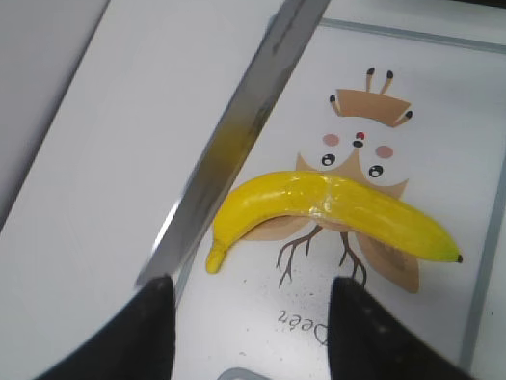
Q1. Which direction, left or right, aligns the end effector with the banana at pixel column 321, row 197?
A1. Easy: right.

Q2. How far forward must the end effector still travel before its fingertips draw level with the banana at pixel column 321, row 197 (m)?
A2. Looks like 0.23 m.

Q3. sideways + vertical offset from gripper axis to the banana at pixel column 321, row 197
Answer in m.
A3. The gripper should go 0.06 m right and 0.06 m down.

